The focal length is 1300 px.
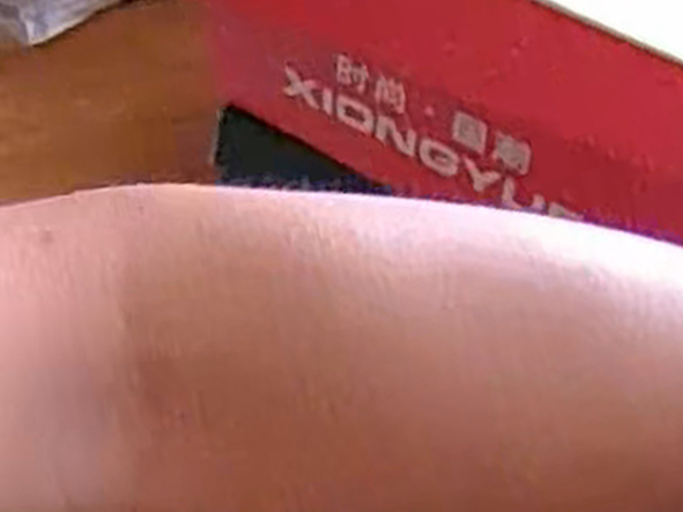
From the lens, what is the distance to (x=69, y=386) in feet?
0.828

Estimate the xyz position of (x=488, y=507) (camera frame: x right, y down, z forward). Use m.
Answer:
(0.031, 0.055, 0.286)

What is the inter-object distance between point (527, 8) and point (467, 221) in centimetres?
17.8

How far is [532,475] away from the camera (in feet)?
0.931

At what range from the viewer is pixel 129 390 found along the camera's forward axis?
25.6 cm

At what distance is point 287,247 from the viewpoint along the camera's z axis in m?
0.267

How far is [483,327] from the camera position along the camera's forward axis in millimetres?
277

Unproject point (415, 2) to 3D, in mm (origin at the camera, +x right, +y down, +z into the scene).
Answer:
(25, -91, 472)

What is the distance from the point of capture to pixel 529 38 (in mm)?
455

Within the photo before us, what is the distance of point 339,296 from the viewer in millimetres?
268

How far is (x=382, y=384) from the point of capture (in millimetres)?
270

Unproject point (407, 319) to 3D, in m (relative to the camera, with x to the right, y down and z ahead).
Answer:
(0.013, 0.013, 0.273)

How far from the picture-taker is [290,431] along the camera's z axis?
266 mm
